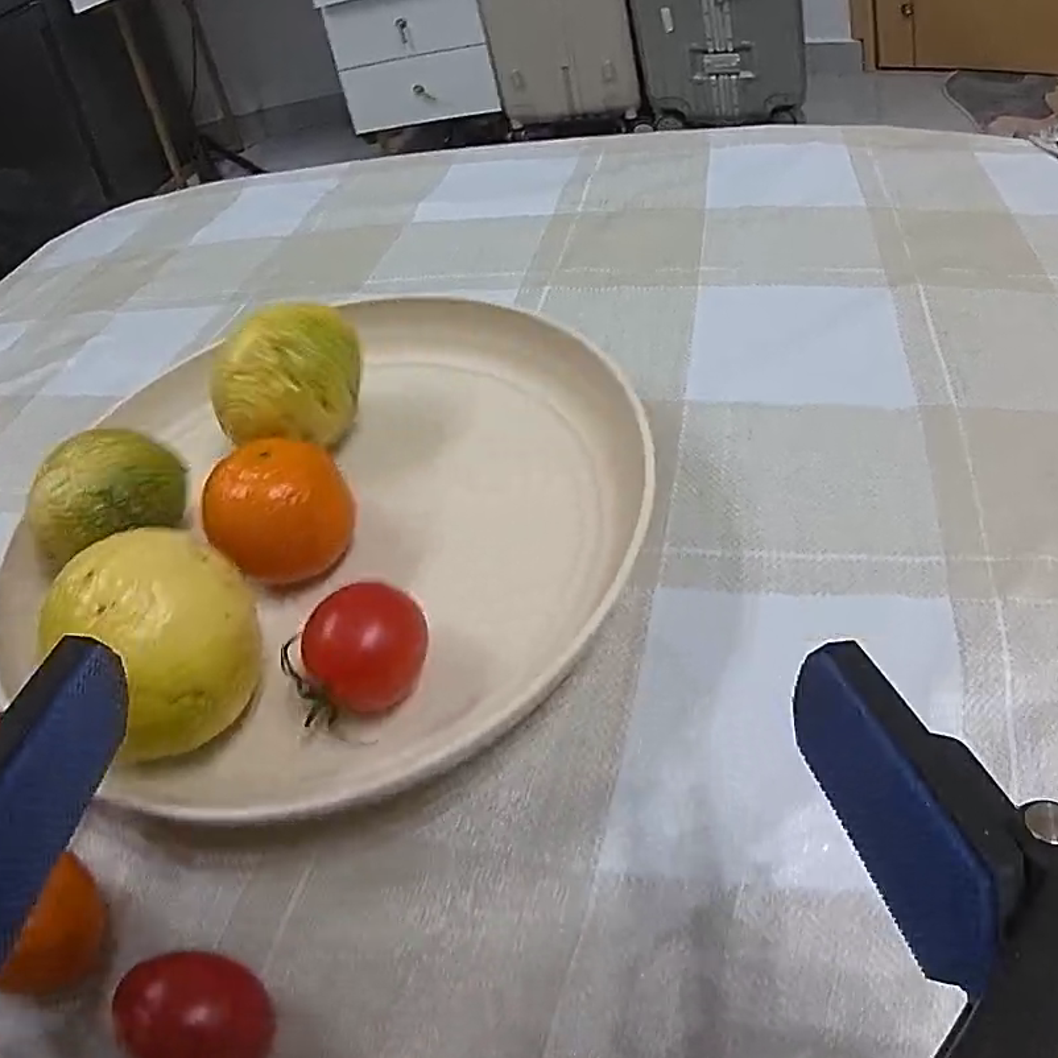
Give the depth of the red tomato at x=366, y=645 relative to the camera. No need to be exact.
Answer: 19 centimeters
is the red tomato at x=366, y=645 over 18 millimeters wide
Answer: Yes
